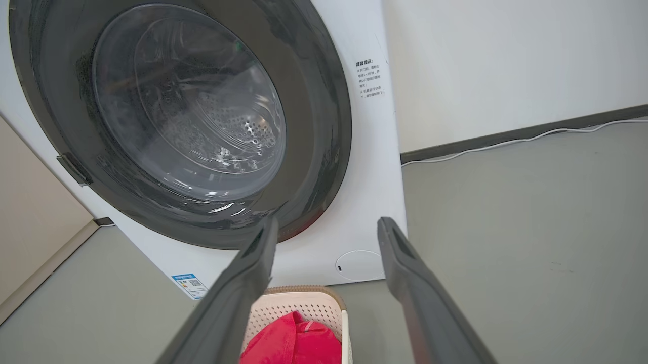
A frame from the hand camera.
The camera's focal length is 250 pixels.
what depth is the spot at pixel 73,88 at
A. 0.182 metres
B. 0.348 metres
B. 0.348 metres
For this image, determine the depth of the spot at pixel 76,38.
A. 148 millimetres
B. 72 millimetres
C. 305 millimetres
C. 305 millimetres
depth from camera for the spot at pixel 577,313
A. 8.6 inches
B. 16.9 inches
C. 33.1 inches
B. 16.9 inches
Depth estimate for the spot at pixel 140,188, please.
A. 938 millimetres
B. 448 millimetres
B. 448 millimetres
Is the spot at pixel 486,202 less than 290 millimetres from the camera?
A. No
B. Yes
A. No
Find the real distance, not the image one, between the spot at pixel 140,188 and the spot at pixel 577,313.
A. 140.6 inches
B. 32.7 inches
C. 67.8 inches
B. 32.7 inches
